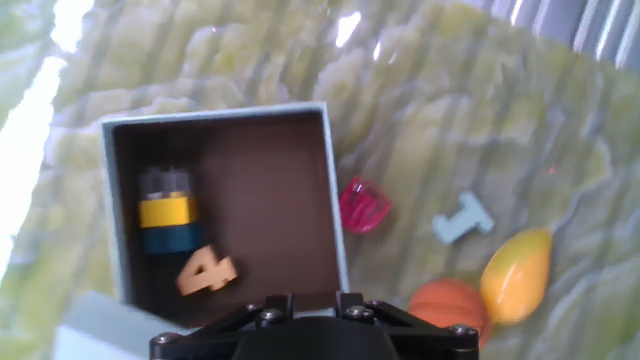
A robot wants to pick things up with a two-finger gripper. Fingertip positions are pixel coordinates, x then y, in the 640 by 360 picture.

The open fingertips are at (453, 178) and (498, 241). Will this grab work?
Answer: Yes

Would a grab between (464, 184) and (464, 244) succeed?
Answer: Yes

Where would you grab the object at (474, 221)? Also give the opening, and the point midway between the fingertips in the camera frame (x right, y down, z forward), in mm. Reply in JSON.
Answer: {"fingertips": [[442, 176], [471, 253]], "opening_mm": 66, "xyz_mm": [109, 32, 368]}

